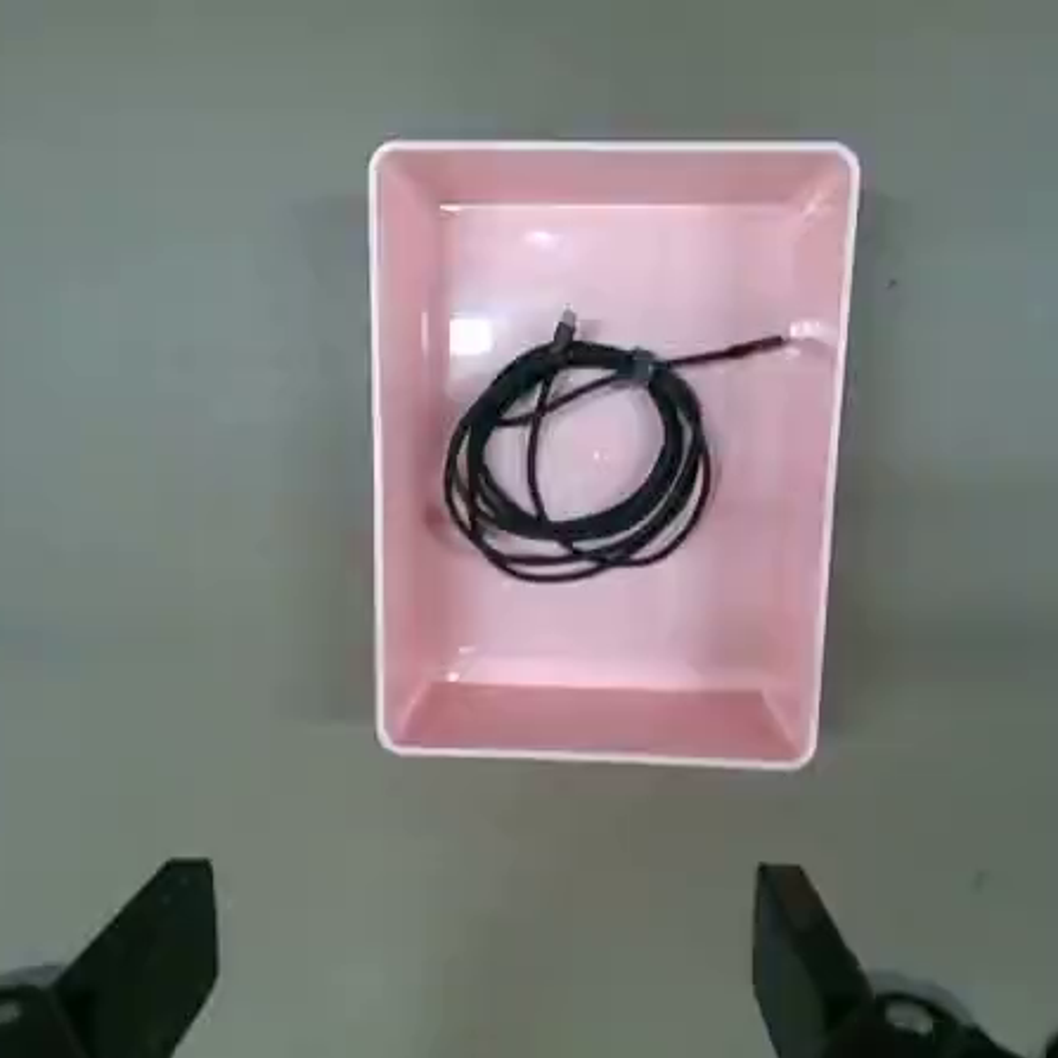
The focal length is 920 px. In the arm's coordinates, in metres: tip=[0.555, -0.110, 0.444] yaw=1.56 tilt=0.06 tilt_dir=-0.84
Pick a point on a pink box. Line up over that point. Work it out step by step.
Pink box: at (595, 715)
Where the gripper would land: (567, 547)
Error right in the picture ~ 0.018 m
Error up in the picture ~ -0.101 m
Picture right, in the arm's axes = (cos(yaw), sin(yaw)) = (cos(1.56), sin(1.56)) = (0.011, 1.000)
Picture up, in the arm's axes = (-sin(yaw), cos(yaw)) = (-1.000, 0.011)
Move = error right * picture right + error up * picture up = 0.018 * (0.011, 1.000) + (-0.101) * (-1.000, 0.011) = (0.101, 0.017) m
Target = tip + move = (0.555, -0.110) + (0.101, 0.017) = (0.656, -0.093) m
Length of the move = sqrt(0.101**2 + 0.017**2) = 0.102 m
Lined up before the move (within 0.02 m)? 0.102 >= 0.02, so no
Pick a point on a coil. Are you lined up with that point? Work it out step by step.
Coil: at (581, 448)
Where the gripper would land: (567, 547)
Error right in the picture ~ 0.009 m
Error up in the picture ~ 0.061 m
Picture right, in the arm's axes = (cos(yaw), sin(yaw)) = (cos(1.56), sin(1.56)) = (0.011, 1.000)
Picture up, in the arm's axes = (-sin(yaw), cos(yaw)) = (-1.000, 0.011)
Move = error right * picture right + error up * picture up = 0.009 * (0.011, 1.000) + 0.061 * (-1.000, 0.011) = (-0.061, 0.010) m
Target = tip + move = (0.555, -0.110) + (-0.061, 0.010) = (0.494, -0.100) m
Length of the move = sqrt((-0.061)**2 + 0.010**2) = 0.062 m
Lined up (within 0.02 m)? 0.062 >= 0.02, so no
